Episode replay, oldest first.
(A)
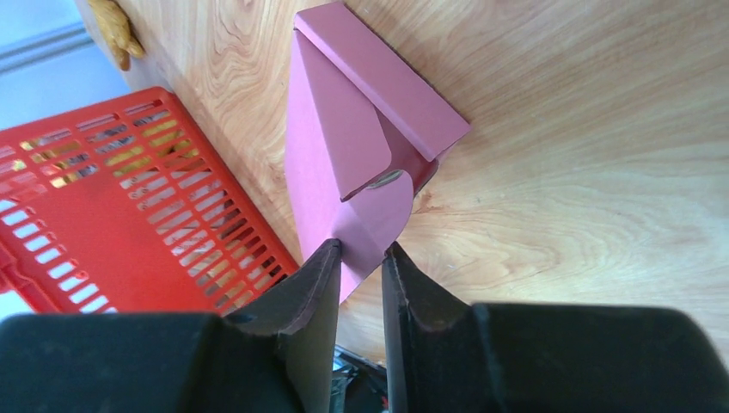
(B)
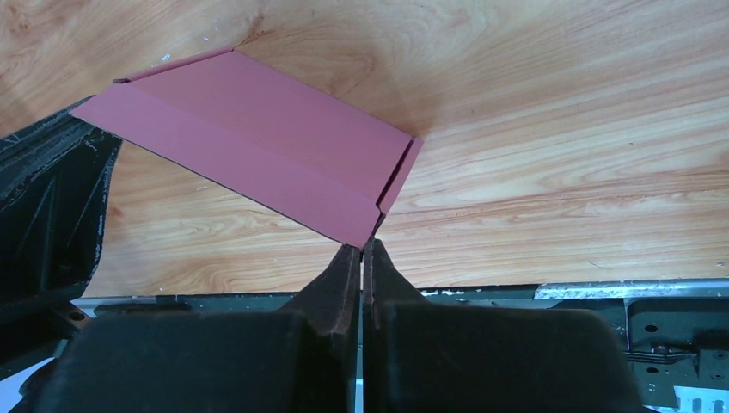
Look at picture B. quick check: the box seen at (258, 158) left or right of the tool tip Left, judging by the image.
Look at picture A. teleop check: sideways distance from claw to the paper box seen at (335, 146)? About 0.003 metres to the left, I think.
